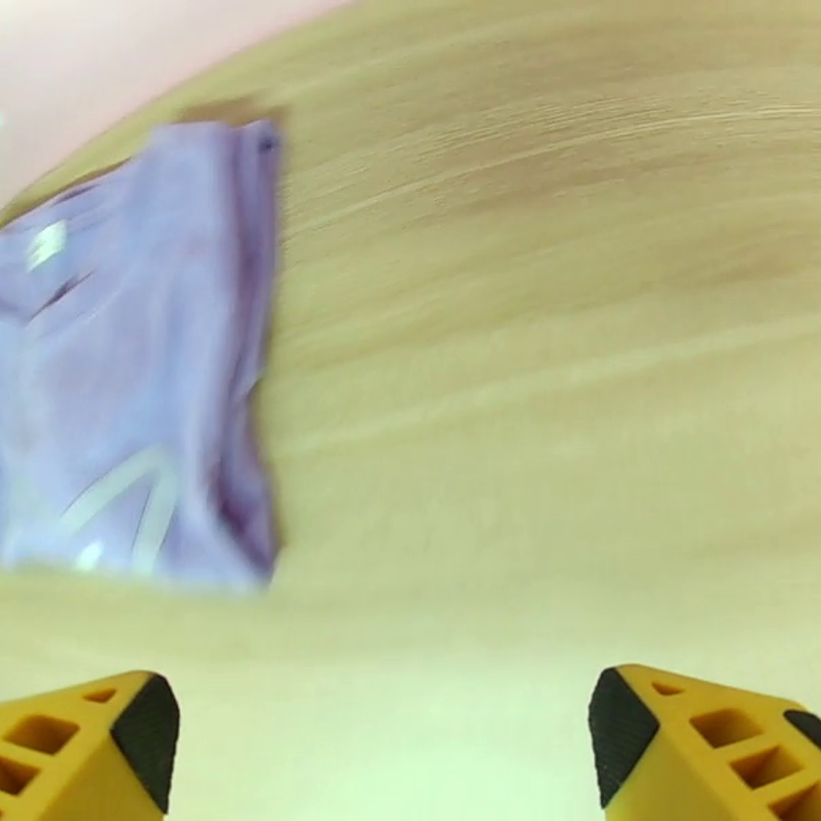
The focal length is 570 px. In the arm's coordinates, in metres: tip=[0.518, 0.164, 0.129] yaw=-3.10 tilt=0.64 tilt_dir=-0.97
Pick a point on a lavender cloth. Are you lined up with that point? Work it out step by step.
Lavender cloth: at (115, 315)
Going straight down, the gripper lands at: (501, 577)
Error right in the image ≈ -0.162 m
Error up in the image ≈ 0.107 m
Image right, in the arm's axes = (cos(yaw), sin(yaw)) = (cos(-3.10), sin(-3.10)) = (-0.999, -0.042)
Image up, in the arm's axes = (-sin(yaw), cos(yaw)) = (0.042, -0.999)
Move = error right × image right + error up × image up = -0.162 × (-0.999, -0.042) + 0.107 × (0.042, -0.999) = (0.166, -0.100) m
Target = tip + move = (0.518, 0.164) + (0.166, -0.100) = (0.684, 0.064) m
Distance to move = √(0.166² + (-0.100)²) = 0.194 m
Lined up (within 0.02 m)? 0.194 ≥ 0.02, so no
